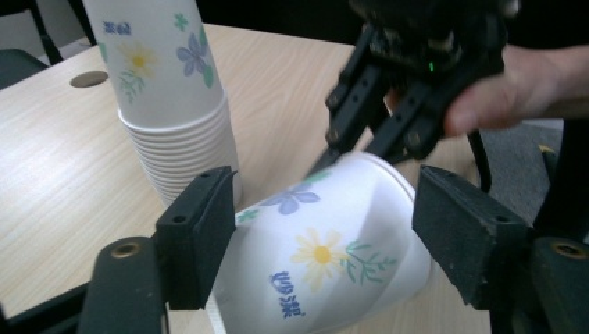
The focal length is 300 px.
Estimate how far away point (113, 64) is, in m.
0.165
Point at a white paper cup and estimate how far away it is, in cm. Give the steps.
Pixel: (328, 259)
Endpoints: (216, 300), (412, 210)
Size in pixels = √((412 − 216)² + (300 − 210)²) = 216 px
True size ≈ 6.5 cm
Distance from the camera = focal length × true size ÷ size in pixels = 300 × 6.5 ÷ 216 = 9.0 cm
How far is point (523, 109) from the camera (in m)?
0.162
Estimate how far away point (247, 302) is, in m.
0.082
